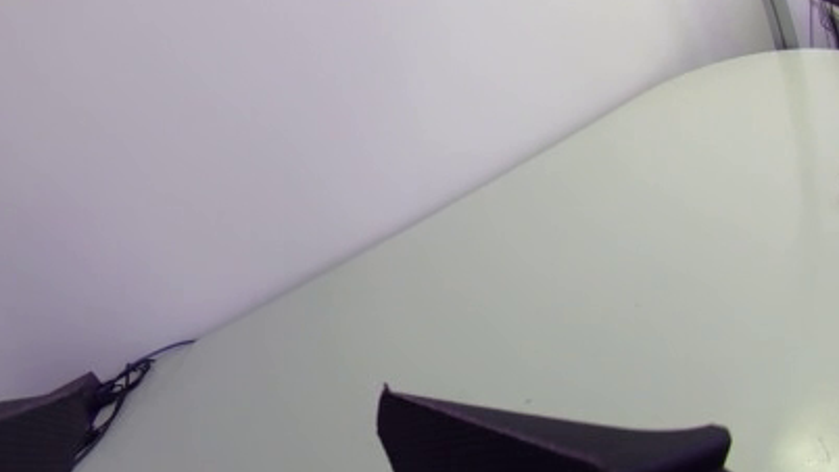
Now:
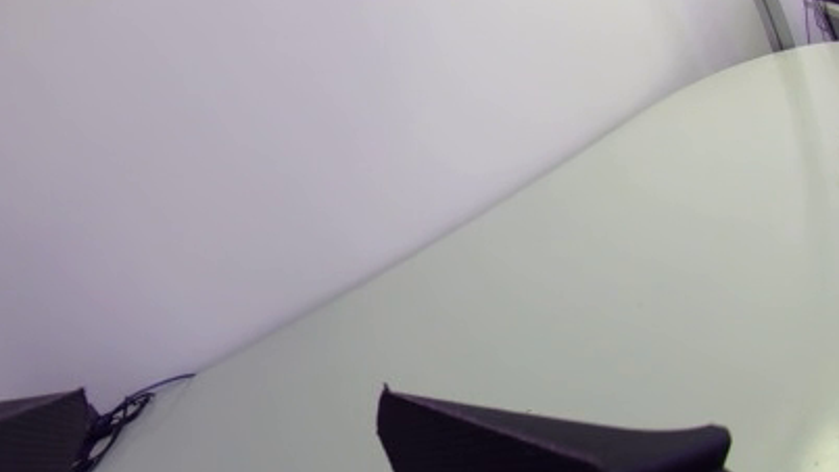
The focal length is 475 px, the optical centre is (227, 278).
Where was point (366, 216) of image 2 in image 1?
[361, 189]
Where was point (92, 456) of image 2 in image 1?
[97, 426]
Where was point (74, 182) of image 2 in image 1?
[67, 154]
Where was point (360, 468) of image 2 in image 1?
[362, 450]
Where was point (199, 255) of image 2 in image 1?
[195, 226]
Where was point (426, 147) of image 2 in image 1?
[423, 122]
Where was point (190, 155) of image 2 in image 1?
[186, 127]
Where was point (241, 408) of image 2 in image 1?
[240, 381]
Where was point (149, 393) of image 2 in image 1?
[150, 360]
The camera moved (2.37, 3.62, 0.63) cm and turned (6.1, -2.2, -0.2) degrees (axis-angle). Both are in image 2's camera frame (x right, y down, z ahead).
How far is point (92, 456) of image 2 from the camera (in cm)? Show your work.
In image 1: (97, 426)
Lens distortion: too large to triangulate
Estimated depth ≈ 75.1 cm
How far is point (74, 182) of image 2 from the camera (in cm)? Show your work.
In image 1: (67, 154)
Lens distortion: too large to triangulate
Estimated depth ≈ 79.5 cm
